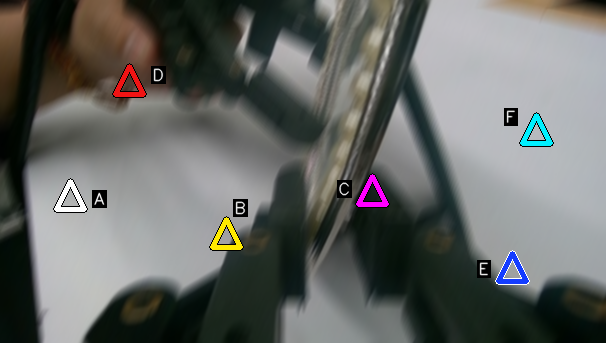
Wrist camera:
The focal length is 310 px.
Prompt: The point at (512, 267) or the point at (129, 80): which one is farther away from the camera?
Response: Looks like the point at (129, 80).

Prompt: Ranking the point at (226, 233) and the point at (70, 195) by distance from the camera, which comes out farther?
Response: Farther: the point at (70, 195)

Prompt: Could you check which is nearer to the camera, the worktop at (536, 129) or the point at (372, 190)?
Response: Pretty sure it's the point at (372, 190).

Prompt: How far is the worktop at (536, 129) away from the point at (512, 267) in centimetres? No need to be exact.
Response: Approximately 12 cm.

